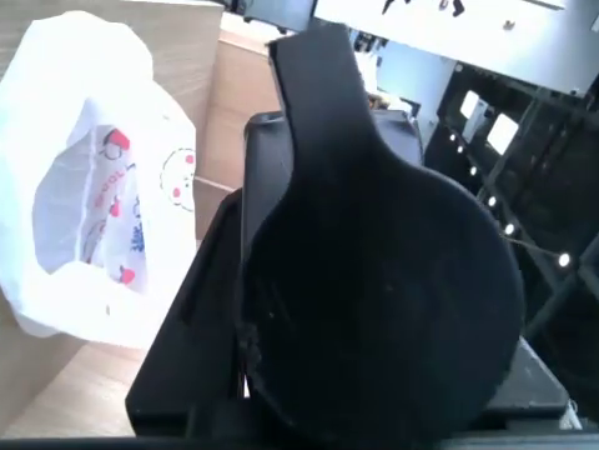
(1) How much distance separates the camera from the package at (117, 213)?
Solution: Roughly 48.4 cm from the viewpoint.
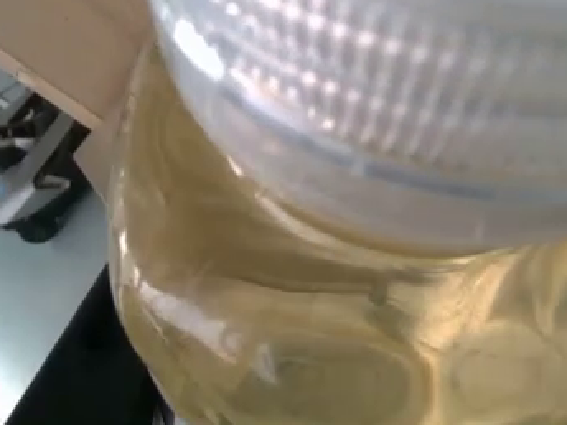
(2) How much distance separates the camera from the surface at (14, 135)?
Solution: Roughly 196.9 cm from the viewpoint.
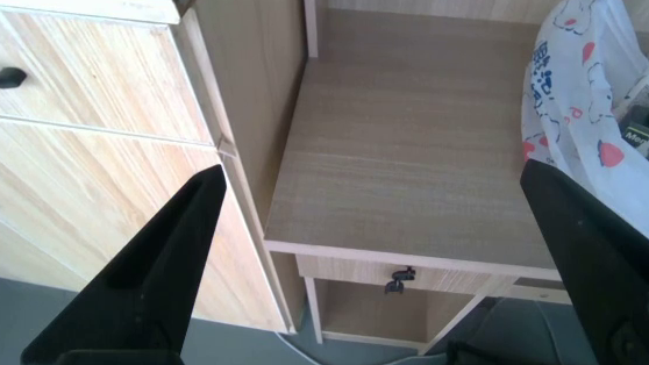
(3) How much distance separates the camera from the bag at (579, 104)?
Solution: Roughly 42.0 cm from the viewpoint.
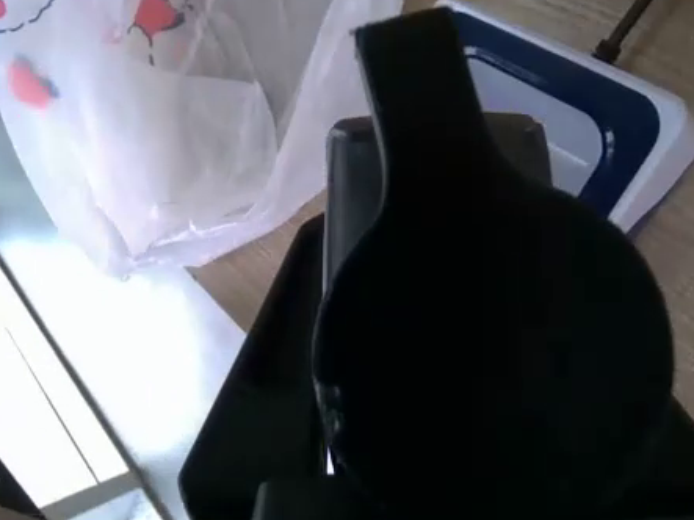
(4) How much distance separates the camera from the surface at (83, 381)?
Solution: Roughly 200.0 cm from the viewpoint.
